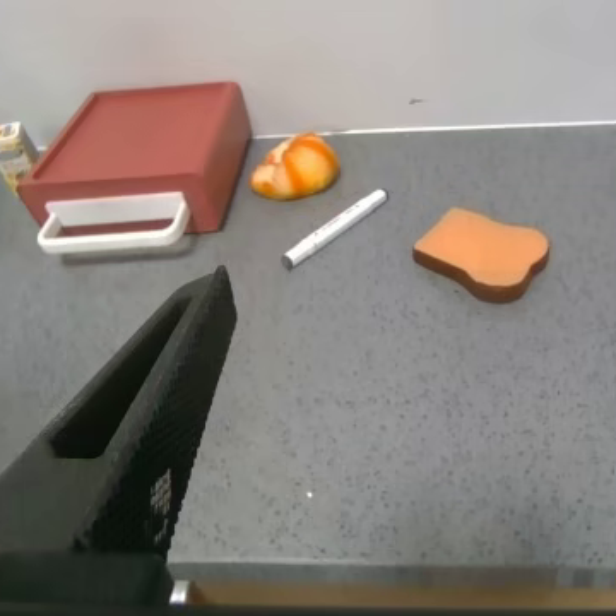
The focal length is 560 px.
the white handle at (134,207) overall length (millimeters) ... 157
